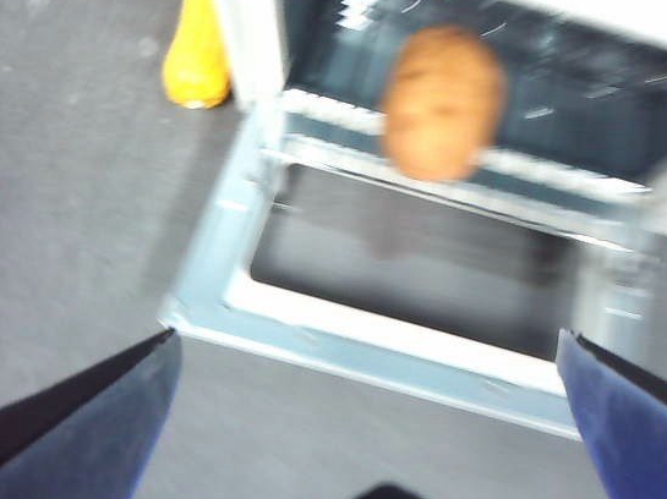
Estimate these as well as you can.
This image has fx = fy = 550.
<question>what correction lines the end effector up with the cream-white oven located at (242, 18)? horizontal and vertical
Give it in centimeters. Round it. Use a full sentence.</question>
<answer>To point right at the cream-white oven located at (242, 18), I need to shift 7 centimeters left and 7 centimeters up.</answer>
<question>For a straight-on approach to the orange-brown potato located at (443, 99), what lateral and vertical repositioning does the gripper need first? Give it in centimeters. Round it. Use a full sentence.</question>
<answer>Lining up the fingers on the orange-brown potato located at (443, 99) means moving them 3 centimeters right and 4 centimeters up.</answer>
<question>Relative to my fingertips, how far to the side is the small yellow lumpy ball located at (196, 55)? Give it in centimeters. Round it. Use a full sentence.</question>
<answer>The side offset from the fingertips to the small yellow lumpy ball located at (196, 55) works out to 12 centimeters left.</answer>
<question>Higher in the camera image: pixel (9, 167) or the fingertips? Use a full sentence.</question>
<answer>Pixel (9, 167) is higher in the camera image.</answer>
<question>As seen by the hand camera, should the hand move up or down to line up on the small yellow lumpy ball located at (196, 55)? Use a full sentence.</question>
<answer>In the camera picture, the vertical way to aim at the small yellow lumpy ball located at (196, 55) is up.</answer>
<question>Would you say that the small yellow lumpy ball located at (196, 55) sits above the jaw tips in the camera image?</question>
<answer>Yes.</answer>
